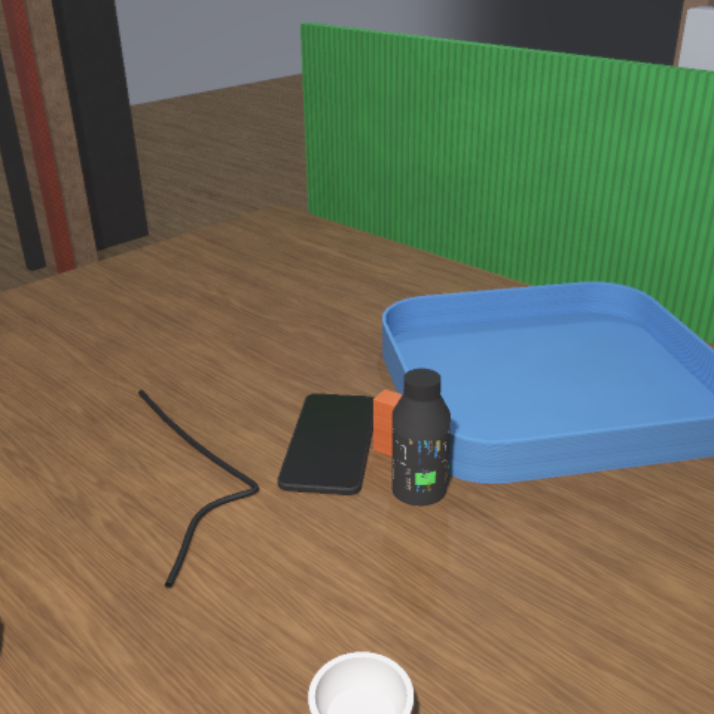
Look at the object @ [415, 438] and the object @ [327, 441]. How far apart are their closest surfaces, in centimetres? Around 2.5 cm
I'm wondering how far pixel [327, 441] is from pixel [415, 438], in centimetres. Around 12.8 cm
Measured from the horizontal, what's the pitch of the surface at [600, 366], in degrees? Around 0°
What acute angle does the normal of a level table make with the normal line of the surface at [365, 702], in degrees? Around 0°
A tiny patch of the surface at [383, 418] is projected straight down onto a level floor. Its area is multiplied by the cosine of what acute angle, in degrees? Around 90°
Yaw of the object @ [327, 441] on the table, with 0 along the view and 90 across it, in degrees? Around 8°
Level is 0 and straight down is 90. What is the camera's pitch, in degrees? Around 29°
